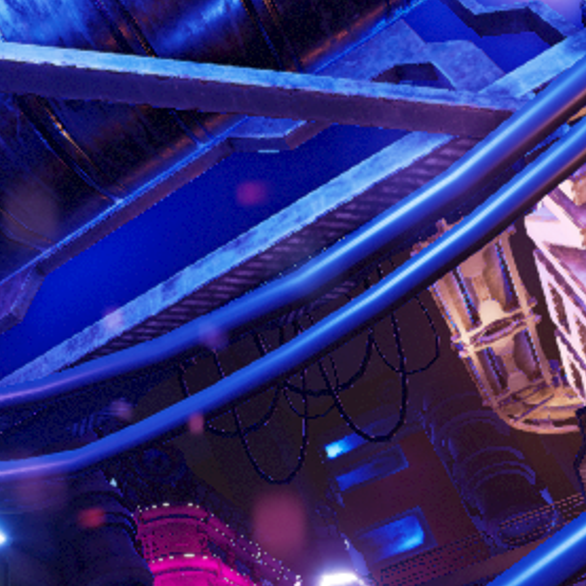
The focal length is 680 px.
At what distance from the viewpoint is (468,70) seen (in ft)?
12.2

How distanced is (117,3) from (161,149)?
0.67 metres

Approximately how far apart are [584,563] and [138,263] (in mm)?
3677

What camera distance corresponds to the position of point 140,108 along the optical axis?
2989 millimetres

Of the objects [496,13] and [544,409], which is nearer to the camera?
[496,13]

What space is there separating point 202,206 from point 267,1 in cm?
247

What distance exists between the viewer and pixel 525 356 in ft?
95.5

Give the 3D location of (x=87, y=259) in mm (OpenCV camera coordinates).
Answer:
(-1816, -284, 5757)

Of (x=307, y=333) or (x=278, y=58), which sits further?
(x=278, y=58)

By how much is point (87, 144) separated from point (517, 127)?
68.8 inches

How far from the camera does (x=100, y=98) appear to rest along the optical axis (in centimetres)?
254

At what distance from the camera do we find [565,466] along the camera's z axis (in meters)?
76.7

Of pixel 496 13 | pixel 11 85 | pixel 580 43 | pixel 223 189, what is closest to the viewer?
pixel 11 85

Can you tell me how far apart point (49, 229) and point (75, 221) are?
0.14 meters

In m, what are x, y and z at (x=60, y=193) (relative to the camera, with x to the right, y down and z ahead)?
(-1.12, -0.46, 3.13)

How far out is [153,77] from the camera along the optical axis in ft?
8.39

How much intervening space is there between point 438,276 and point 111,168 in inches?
61.7

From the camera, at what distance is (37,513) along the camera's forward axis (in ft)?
67.9

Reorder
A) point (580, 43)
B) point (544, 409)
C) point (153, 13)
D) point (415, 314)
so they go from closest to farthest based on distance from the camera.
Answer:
point (153, 13) → point (580, 43) → point (544, 409) → point (415, 314)

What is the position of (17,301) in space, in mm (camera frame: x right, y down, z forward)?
(-1869, 58, 4334)

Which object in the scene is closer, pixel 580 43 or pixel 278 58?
pixel 278 58

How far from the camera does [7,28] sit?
2.78 meters

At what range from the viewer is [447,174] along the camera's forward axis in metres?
2.91
